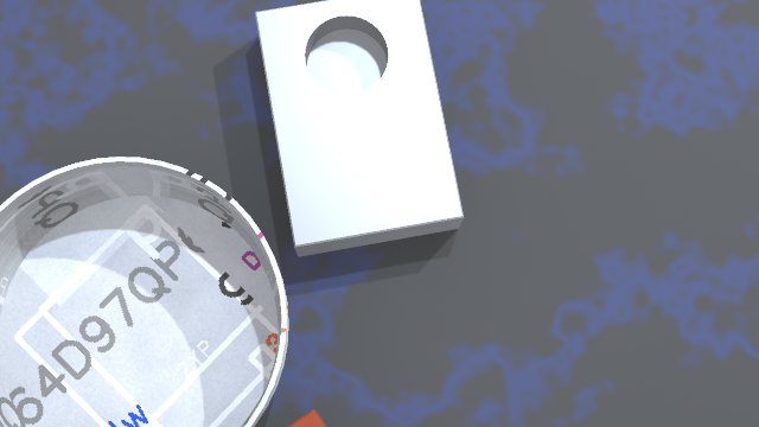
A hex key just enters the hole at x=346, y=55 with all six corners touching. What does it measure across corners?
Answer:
1.0 inches
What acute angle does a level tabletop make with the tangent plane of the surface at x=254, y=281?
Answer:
0°
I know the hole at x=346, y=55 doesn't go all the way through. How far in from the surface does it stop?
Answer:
0.4 inches
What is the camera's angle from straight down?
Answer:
11°
